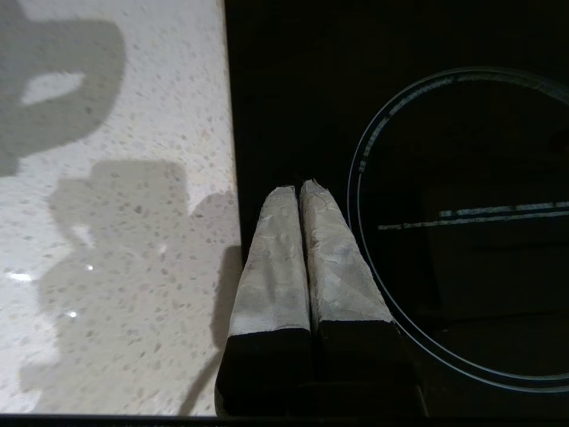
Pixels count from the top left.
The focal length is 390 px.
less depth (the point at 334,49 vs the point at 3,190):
point at 3,190
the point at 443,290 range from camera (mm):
217
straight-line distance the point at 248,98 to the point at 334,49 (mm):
66
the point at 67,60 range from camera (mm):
233
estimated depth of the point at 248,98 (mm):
234
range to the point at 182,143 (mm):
226
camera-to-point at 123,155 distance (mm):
220
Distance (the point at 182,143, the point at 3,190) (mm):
103
